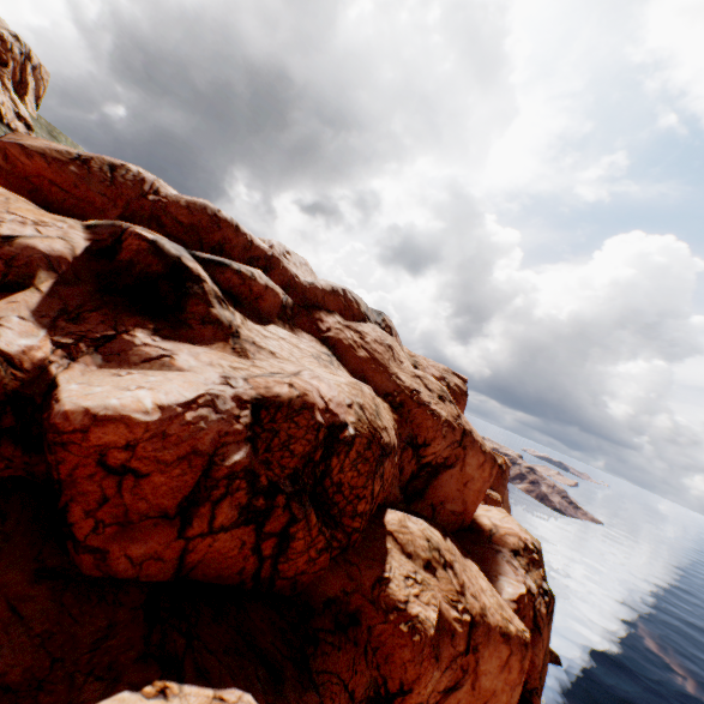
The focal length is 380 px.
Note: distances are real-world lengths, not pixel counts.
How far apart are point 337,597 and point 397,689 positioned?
4583mm

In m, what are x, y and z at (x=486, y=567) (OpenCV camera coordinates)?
(11.13, 17.93, 32.85)

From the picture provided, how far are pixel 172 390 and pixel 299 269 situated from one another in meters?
27.4

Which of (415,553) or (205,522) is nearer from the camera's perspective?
(205,522)

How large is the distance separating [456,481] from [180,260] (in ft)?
96.3

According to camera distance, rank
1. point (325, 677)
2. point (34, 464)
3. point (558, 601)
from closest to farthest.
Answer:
point (34, 464) → point (325, 677) → point (558, 601)

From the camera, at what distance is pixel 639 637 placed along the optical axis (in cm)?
6556

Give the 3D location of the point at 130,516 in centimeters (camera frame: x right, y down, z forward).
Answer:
(-804, 594, 1384)

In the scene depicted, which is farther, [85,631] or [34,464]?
[34,464]

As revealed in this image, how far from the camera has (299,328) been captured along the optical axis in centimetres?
2987

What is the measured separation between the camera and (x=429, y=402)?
32418 mm

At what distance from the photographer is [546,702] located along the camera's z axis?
41.4 m

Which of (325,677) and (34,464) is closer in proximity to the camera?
(34,464)

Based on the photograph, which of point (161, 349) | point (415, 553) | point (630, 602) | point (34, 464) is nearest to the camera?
point (34, 464)

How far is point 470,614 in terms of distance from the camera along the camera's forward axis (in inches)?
872

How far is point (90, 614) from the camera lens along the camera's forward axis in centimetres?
1192

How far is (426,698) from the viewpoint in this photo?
60.9ft

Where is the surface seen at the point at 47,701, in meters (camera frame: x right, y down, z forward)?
(-7.60, 8.69, 9.60)

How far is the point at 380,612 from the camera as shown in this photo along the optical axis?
18.3m

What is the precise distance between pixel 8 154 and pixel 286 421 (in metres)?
24.8

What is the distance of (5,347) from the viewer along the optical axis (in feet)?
45.5

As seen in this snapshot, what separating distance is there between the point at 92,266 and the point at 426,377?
2769 centimetres

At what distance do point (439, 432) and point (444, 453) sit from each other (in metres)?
2.71
